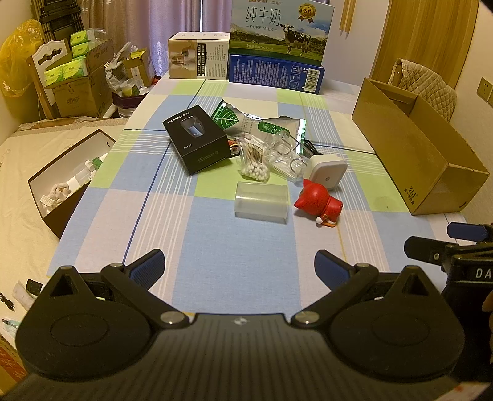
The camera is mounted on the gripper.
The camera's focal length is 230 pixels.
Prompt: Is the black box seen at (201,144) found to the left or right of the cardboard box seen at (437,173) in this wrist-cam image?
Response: left

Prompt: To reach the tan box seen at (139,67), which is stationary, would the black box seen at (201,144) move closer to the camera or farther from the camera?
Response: farther

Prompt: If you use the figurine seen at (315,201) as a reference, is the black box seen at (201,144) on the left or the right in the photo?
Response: left

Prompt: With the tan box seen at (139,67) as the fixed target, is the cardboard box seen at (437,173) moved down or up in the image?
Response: up

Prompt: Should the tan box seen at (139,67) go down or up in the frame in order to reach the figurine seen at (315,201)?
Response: down

